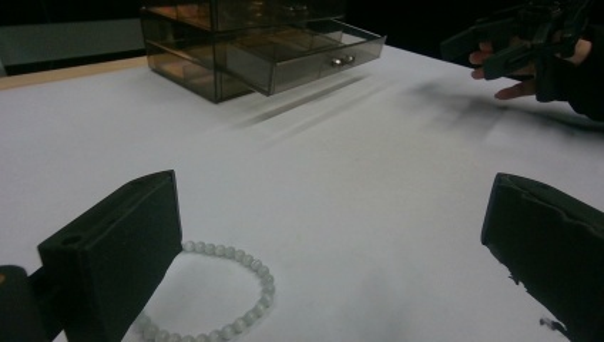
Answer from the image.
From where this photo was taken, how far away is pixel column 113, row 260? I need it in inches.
The camera is 2.5 inches from pixel column 113, row 260.
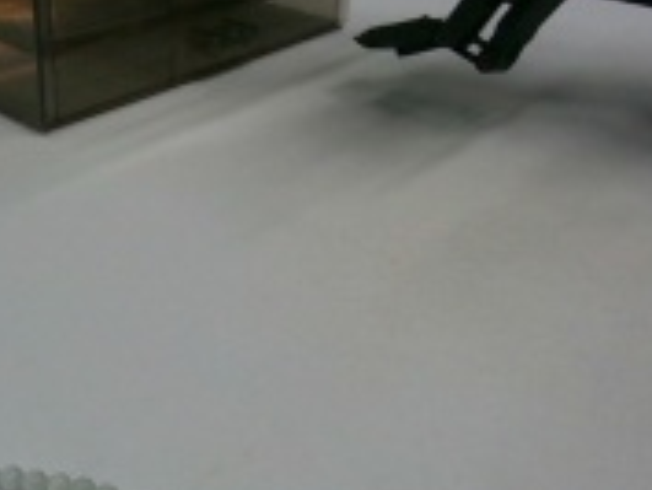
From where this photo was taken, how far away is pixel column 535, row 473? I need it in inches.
The camera is 8.2 inches from pixel column 535, row 473.
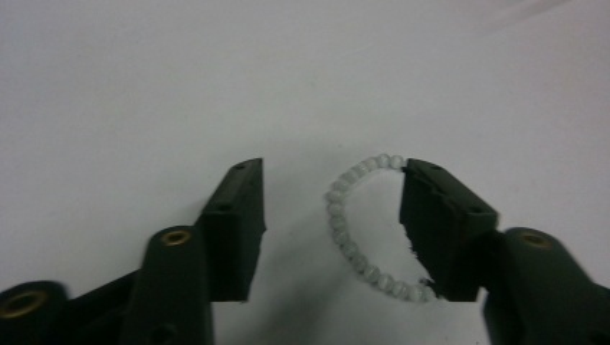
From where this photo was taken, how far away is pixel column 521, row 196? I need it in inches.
The camera is 5.3 inches from pixel column 521, row 196.
